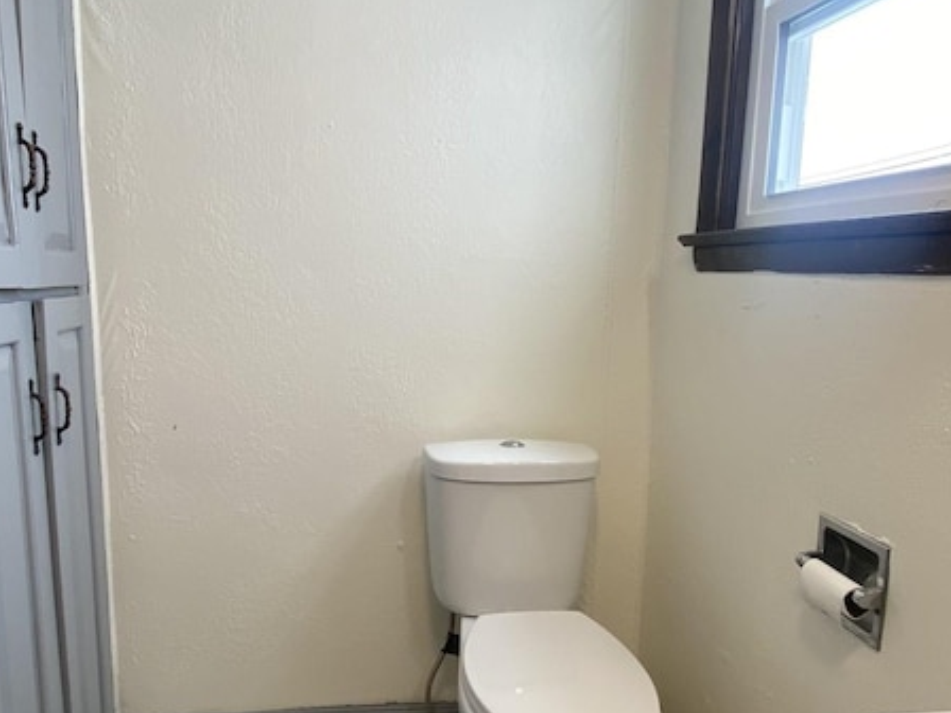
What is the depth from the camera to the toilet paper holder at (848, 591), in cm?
106.3
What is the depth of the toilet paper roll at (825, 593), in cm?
108.3
